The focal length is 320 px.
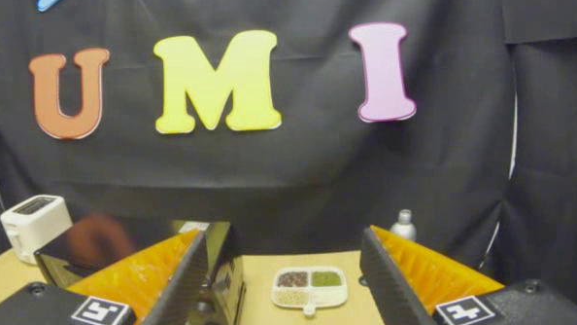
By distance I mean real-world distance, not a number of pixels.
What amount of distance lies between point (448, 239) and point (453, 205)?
0.462ft

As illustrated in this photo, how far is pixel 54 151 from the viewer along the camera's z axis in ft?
2.82

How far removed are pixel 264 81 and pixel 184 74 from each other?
234 mm

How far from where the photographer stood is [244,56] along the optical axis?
32.07 inches

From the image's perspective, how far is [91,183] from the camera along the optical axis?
882 mm

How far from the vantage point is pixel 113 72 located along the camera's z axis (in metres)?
0.80

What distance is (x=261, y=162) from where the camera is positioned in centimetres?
87.0

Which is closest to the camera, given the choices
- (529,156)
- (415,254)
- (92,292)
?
(92,292)

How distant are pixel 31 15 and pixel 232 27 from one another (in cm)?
82.7

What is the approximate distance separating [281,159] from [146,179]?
417 mm

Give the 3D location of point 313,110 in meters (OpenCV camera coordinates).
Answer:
(0.068, -0.159, 0.833)

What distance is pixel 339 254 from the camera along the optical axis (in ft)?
2.69

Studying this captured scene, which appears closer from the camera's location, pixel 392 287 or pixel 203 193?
pixel 392 287

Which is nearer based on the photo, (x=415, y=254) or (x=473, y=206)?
(x=415, y=254)

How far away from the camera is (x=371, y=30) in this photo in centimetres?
77.5

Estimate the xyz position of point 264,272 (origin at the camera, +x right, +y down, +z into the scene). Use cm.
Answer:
(-5.8, 32.5, 75.5)

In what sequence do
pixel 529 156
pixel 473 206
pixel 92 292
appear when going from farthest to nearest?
pixel 473 206 → pixel 529 156 → pixel 92 292

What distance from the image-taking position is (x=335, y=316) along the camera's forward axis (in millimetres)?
565

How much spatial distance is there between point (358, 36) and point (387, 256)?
0.81 meters

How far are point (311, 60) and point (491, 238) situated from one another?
920 mm

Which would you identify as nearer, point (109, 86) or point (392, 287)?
point (392, 287)

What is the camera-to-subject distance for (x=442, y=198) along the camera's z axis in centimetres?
88.0

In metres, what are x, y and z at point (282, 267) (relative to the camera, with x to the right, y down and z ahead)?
(-0.015, 0.314, 0.778)
